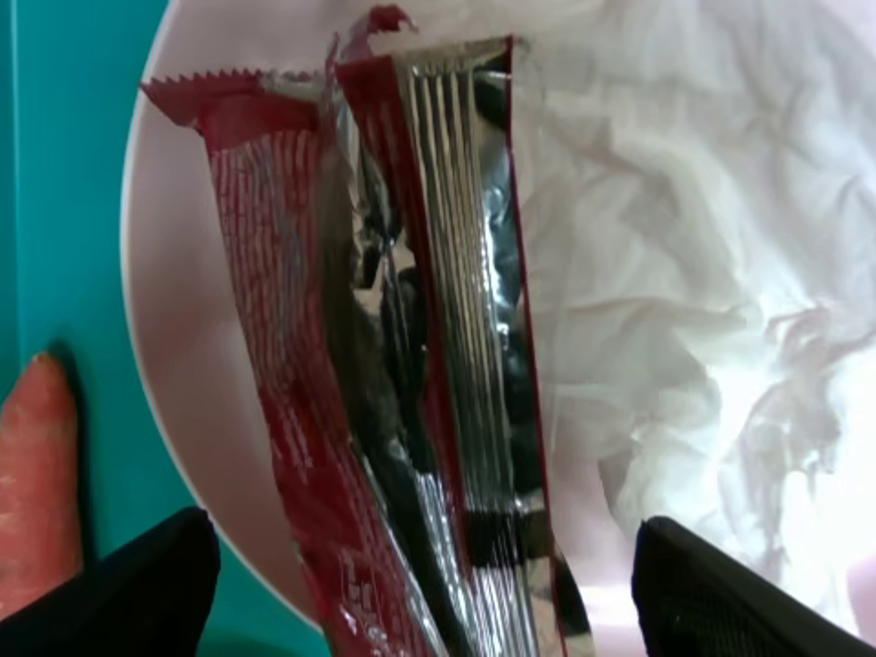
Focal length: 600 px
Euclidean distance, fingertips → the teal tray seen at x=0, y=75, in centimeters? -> About 11.9 centimeters straight-line.
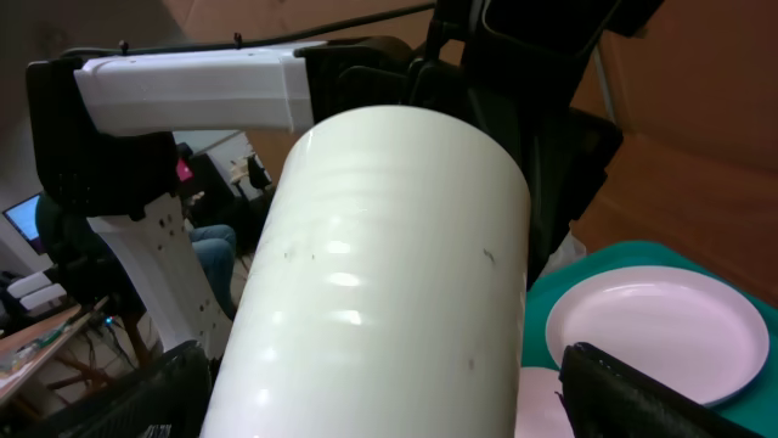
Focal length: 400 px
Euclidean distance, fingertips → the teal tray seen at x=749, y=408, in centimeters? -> About 38.1 centimeters straight-line.
